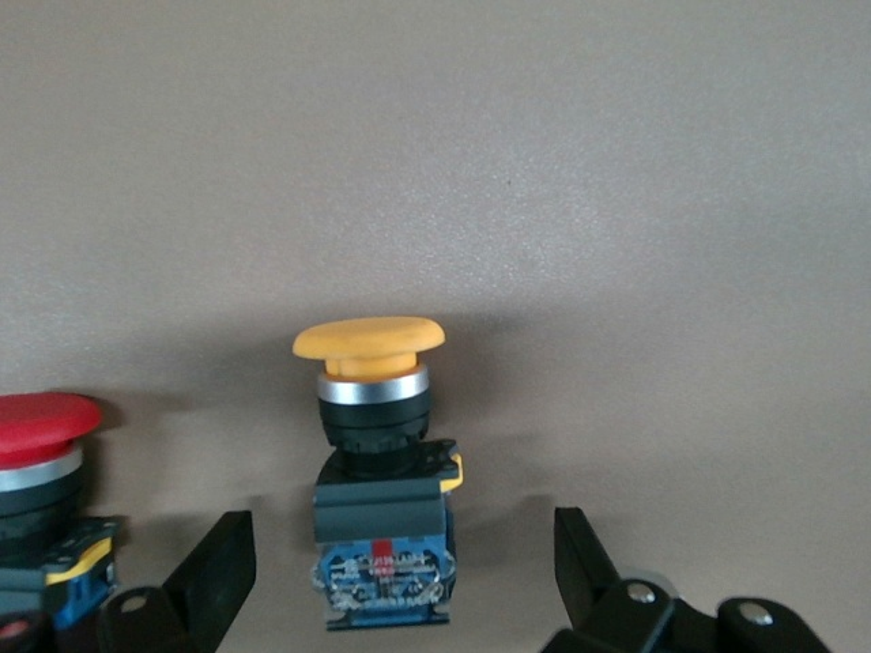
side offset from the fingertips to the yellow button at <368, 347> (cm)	left 0.7
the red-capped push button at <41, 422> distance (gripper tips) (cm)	10.4
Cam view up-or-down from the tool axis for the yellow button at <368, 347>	up
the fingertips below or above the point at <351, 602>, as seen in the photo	above
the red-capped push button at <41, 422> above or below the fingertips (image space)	above
